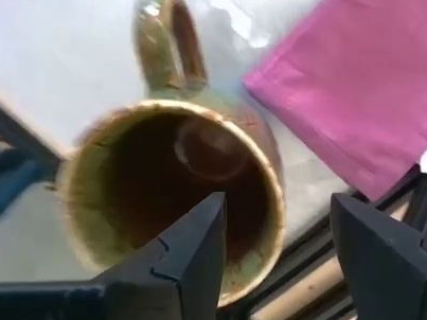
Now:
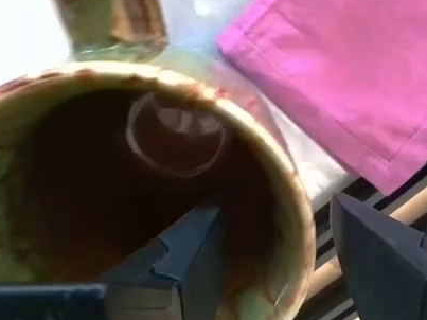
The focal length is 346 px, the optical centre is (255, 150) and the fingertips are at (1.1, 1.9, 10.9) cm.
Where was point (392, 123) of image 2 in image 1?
[375, 143]
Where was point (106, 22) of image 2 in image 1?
[167, 77]
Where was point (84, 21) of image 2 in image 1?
[154, 76]
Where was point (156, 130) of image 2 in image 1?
[199, 145]
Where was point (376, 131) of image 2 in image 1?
[363, 150]
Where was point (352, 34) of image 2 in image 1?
[344, 75]
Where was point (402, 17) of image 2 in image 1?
[384, 62]
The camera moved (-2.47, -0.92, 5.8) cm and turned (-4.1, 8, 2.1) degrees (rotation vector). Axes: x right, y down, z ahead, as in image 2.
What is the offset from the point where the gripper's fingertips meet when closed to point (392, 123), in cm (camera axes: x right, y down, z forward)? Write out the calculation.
Match in image 1: (375, 143)
Lens distortion: small
Corrected for the turn = (375, 143) rotated by (4.1, -8, -2.1) degrees = (323, 115)
Parallax in x = 323 - 392 = -69 px
Pixels from centre = 323 - 255 = 68 px
Depth = (focal length * move right - pixels from centre * move ahead) / parallax = (346 * (-2.47) - 68 * 5.8) / (-69) = (-854.62 - 394.4) / (-69) = -1249.02 / (-69) = 18.1 cm
Right of the camera = (x - centre x) * depth / focal length = (392 - 255) * 18.1 / 346 = 7.2 cm
Down from the camera = (y - centre y) * depth / focal length = (123 - 150) * 18.1 / 346 = -1.4 cm
Offset = (right, down, depth) - fingertips = (7.2, -1.4, 18.1) - (1.1, 1.9, 10.9) = (6.1, -3.3, 7.2) cm
Between the fingers? no
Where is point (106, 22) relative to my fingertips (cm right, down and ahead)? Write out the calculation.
Match in image 1: (167, 77)
Lens distortion: small
Corrected for the turn = (167, 77) rotated by (4.1, -8, -2.1) degrees = (108, 51)
Parallax in y = 51 - 22 = 29 px
Pixels from centre = 51 - 150 = -99 px
Depth = (focal length * move down - pixels from centre * move ahead) / parallax = (346 * (-0.92) - (-99) * 5.8) / 29 = (-318.32 - (-574.2)) / 29 = 255.88 / 29 = 8.8 cm
Right of the camera = (x - centre x) * depth / focal length = (106 - 255) * 8.8 / 346 = -3.8 cm
Down from the camera = (y - centre y) * depth / focal length = (22 - 150) * 8.8 / 346 = -3.3 cm
Offset = (right, down, depth) - fingertips = (-3.8, -3.3, 8.8) - (1.1, 1.9, 10.9) = (-4.9, -5.2, -2.1) cm
Between the fingers? no
